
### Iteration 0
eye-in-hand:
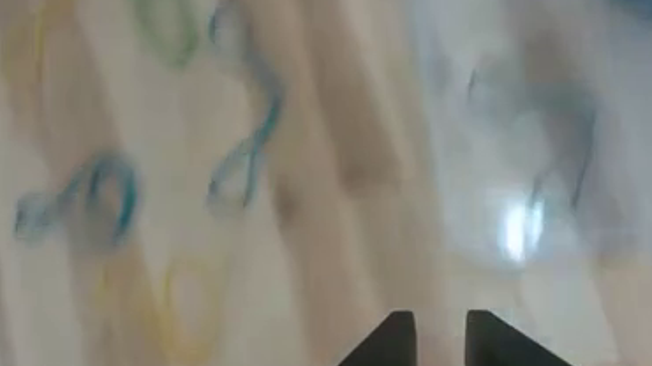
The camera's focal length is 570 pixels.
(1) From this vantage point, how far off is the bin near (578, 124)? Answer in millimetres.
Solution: 346 millimetres.
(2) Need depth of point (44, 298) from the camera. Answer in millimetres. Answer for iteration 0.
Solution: 367 millimetres.

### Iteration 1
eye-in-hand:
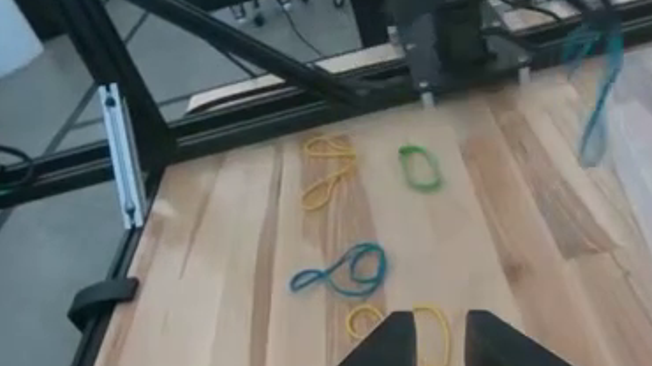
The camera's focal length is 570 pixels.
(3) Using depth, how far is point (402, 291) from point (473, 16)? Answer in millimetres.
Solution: 329 millimetres.
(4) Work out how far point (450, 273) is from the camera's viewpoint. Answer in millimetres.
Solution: 414 millimetres.
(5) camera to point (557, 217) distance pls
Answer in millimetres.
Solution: 427 millimetres.

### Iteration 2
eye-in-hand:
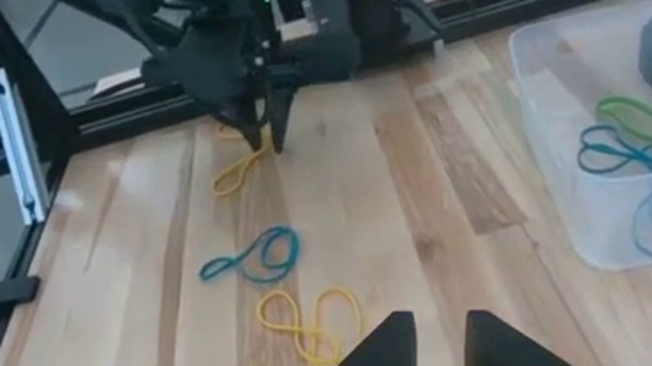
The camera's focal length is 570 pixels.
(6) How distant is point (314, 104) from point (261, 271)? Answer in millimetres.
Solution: 224 millimetres.
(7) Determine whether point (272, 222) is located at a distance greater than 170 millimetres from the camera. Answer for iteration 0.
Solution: Yes.

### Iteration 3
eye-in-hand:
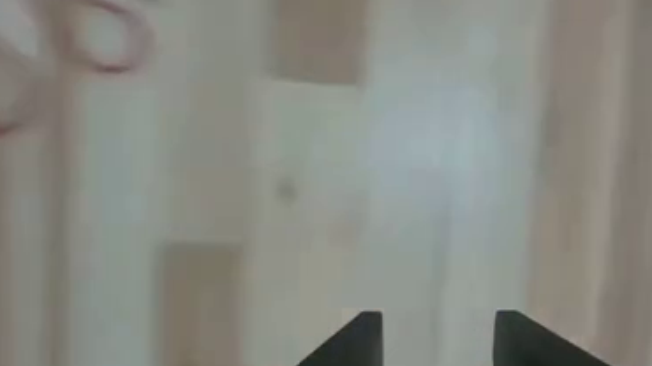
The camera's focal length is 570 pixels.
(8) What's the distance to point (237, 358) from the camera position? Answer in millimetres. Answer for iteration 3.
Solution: 263 millimetres.

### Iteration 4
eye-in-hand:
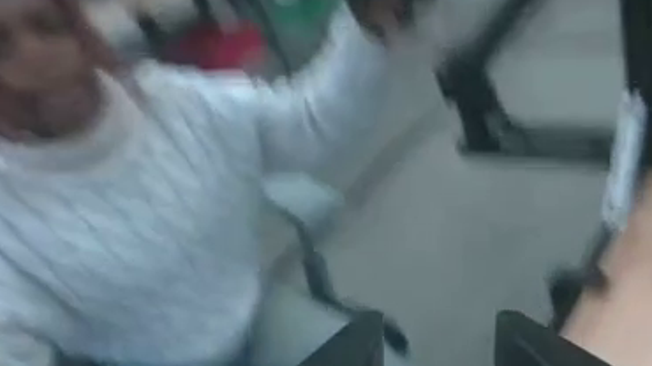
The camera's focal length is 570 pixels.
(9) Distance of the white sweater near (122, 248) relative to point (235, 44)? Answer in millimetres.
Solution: 2206 millimetres.
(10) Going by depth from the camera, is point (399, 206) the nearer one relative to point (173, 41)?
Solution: Yes.

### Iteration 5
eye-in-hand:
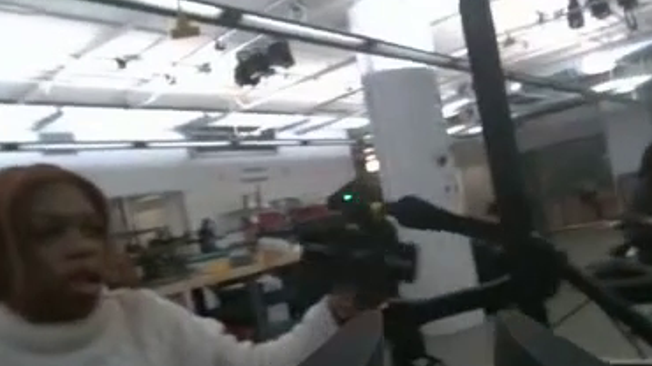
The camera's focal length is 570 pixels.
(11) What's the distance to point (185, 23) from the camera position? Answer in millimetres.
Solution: 3322 millimetres.
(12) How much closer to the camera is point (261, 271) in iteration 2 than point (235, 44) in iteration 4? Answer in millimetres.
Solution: 2410 millimetres.
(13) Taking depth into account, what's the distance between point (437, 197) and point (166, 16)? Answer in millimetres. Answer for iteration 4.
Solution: 1502 millimetres.
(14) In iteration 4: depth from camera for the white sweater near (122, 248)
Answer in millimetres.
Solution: 764 millimetres.
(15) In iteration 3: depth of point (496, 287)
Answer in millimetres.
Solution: 279 millimetres.
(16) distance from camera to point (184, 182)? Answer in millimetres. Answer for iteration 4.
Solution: 793 millimetres.
